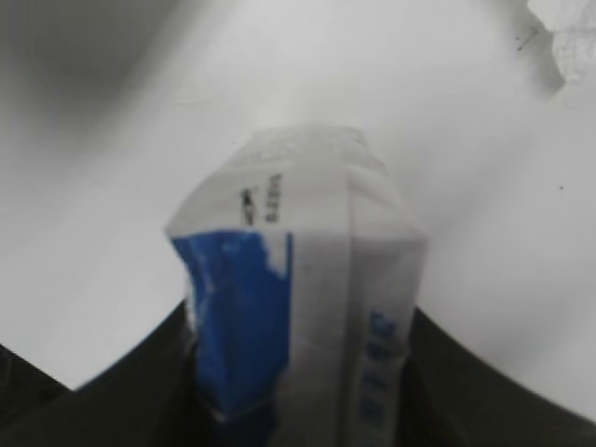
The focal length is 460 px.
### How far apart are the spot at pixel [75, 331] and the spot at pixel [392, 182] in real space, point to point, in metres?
As the crow flies, the spot at pixel [75, 331] to the spot at pixel [392, 182] is 0.145 m.

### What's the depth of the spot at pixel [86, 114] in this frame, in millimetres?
The distance from the camera to the spot at pixel [86, 114] is 166 mm.

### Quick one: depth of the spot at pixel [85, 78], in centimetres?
The spot at pixel [85, 78] sits 16.3 cm from the camera.

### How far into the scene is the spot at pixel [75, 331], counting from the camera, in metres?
In this image, the depth of the spot at pixel [75, 331] is roughly 0.194 m.

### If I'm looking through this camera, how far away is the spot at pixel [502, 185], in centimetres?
The distance from the camera to the spot at pixel [502, 185] is 16.4 cm.

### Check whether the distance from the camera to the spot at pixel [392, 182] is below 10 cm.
no

